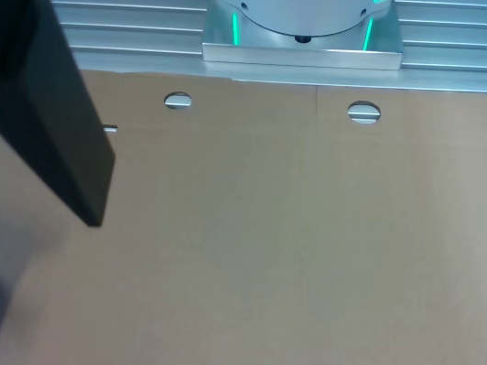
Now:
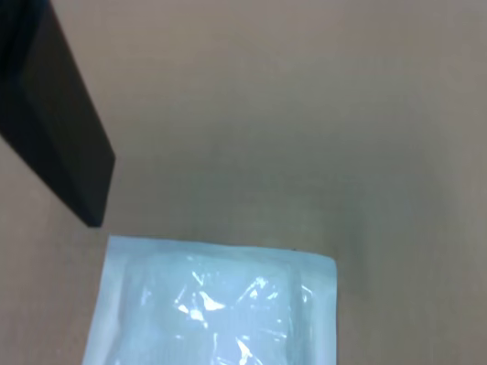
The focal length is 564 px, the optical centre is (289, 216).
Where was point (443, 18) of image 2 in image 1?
[415, 347]
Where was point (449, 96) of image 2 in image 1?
out of view
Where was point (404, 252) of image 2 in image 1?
out of view
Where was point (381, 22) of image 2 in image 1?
[372, 354]
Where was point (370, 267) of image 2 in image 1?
out of view
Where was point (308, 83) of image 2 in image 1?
out of view
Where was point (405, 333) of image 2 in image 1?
out of view
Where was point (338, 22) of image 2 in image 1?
[343, 357]
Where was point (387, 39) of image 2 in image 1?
out of view
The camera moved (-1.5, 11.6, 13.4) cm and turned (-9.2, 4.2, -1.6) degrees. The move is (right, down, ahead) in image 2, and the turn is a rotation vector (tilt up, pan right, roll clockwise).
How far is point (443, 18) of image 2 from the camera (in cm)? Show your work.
In image 1: (415, 347)
Lens distortion: small
Without the rotation = (415, 347) rotated by (9.2, -4.2, 1.6) degrees = (367, 256)
Disparity in y = 256 − 18 = 238 px
Pixels from centre = 256 − 216 = 40 px
Depth = (focal length × move down − pixels from centre × move ahead) / disparity = (564 × 11.6 − 40 × 13.4) / 238 = (6542.4 − 536) / 238 = 6006.4 / 238 = 25.2 cm
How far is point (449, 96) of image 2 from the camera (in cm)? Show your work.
In image 1: out of view, so can't triangulate
Depth by eye ≈ 23.2 cm
